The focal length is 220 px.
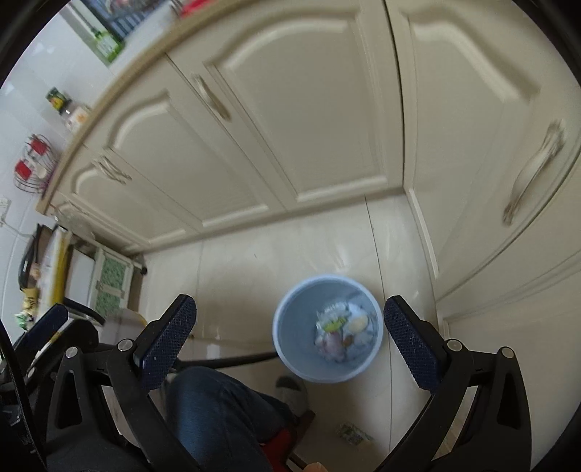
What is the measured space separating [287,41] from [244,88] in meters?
0.14

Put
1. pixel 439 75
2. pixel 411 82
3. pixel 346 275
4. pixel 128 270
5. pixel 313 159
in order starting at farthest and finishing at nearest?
pixel 128 270, pixel 346 275, pixel 313 159, pixel 411 82, pixel 439 75

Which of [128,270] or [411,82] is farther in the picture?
[128,270]

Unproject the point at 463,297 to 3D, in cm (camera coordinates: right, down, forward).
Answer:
(38.1, 13.7, 36.5)

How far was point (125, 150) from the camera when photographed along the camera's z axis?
1.574 feet

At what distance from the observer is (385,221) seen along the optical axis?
735mm

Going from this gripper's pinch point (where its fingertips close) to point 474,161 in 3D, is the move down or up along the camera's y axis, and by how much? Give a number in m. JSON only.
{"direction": "up", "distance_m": 0.143}

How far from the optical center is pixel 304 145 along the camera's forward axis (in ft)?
1.77

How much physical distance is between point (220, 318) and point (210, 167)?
575 millimetres

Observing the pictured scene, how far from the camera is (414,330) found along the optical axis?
0.07 meters

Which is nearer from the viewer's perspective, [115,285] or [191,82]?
[191,82]

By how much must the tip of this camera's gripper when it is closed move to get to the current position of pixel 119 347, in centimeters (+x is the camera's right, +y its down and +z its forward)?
(-6.4, 0.6, -7.2)

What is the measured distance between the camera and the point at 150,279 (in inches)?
42.57

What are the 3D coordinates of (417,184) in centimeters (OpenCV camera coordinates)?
(38.1, -14.8, 57.5)

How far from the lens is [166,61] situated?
29.3 cm

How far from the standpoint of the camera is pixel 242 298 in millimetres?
821

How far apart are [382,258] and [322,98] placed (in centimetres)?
52.1

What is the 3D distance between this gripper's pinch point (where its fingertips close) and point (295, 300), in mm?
420

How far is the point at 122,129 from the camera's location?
0.42 meters

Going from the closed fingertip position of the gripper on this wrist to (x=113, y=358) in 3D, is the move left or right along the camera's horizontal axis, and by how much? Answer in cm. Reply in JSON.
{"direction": "left", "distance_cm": 6.2}

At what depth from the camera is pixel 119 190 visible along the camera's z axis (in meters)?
0.63

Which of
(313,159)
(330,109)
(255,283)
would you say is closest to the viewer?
(330,109)

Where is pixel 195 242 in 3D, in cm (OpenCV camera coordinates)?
(-45.5, 3.9, 103.3)

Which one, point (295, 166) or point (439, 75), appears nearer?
point (439, 75)

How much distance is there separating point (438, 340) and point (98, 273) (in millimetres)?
1272

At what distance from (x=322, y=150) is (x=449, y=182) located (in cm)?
32.9

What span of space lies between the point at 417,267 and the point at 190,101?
2.567ft
